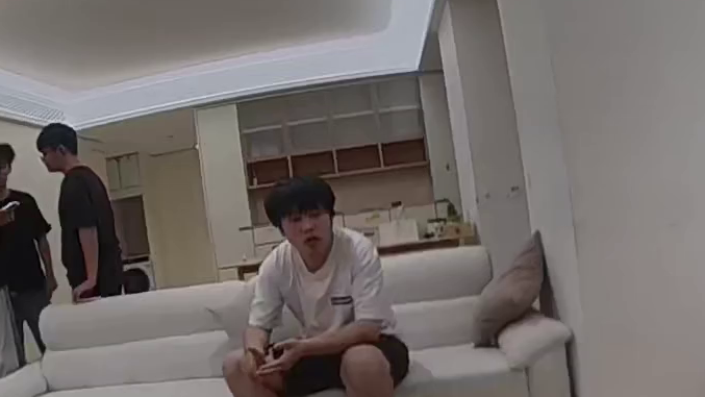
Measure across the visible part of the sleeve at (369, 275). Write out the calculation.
True size ~ 27.8 cm
Endpoints: (366, 240), (374, 322)
Apparent size = sqrt((374 - 366)**2 + (322 - 240)**2) = 82 px
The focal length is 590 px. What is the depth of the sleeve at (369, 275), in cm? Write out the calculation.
Distance = focal length * true size / apparent size = 590 * 27.8 / 82 = 200.0 cm
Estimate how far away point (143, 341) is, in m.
2.731
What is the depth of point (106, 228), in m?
2.897
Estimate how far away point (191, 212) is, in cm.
698.6
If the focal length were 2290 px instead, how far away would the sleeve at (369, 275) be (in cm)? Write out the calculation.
Distance = focal length * true size / apparent size = 2290 * 27.8 / 82 = 776.4 cm
